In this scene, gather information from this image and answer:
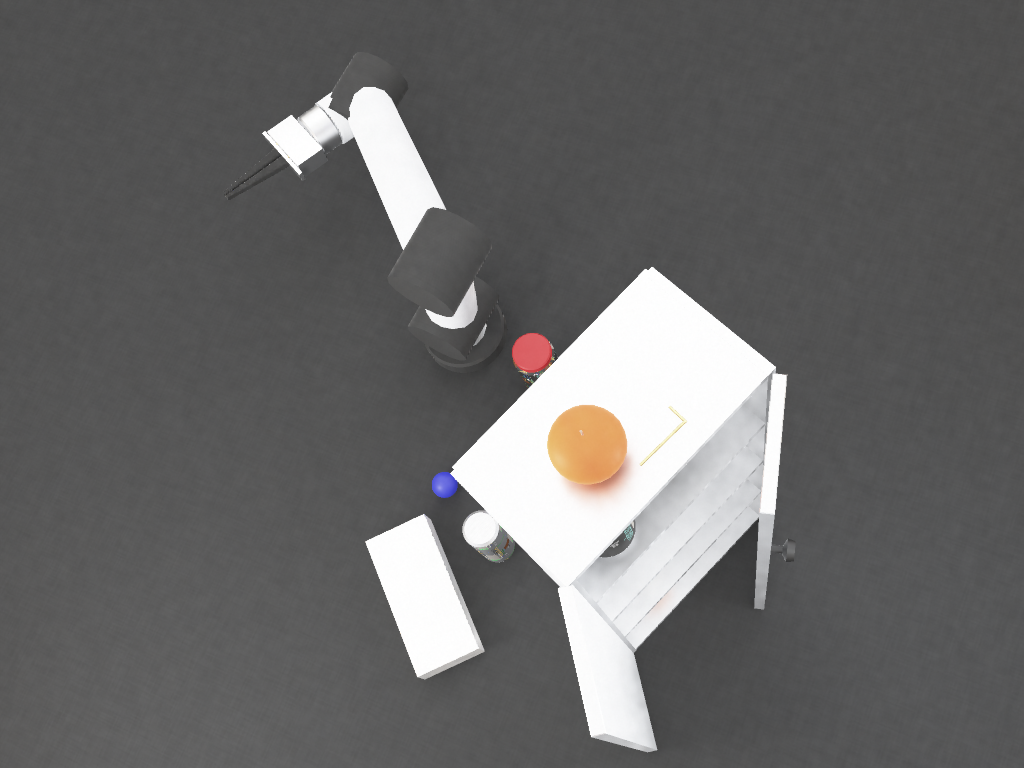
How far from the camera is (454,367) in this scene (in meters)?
1.876

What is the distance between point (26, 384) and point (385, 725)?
875mm

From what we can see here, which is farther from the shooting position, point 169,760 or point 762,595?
point 169,760

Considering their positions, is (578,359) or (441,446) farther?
(441,446)

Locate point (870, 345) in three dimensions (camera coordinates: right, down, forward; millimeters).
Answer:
(543, -58, 1792)

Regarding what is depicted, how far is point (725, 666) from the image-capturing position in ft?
5.530

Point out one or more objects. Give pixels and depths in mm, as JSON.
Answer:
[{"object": "can", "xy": [488, 536], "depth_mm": 1670}, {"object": "jar", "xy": [532, 357], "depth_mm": 1737}]

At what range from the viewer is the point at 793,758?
163.1 cm

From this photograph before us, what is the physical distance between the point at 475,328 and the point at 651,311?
663 mm

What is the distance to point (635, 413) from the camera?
114.0cm

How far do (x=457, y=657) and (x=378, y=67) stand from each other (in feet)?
3.049

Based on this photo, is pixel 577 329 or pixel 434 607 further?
pixel 577 329

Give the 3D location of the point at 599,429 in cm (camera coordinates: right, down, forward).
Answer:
(7.9, 4.1, 107.2)

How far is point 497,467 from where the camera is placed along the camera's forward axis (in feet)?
3.769

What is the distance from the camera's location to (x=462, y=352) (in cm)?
179.7

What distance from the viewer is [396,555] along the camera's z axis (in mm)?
1779

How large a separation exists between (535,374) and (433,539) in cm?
29.2

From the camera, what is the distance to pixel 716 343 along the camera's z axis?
3.764 ft
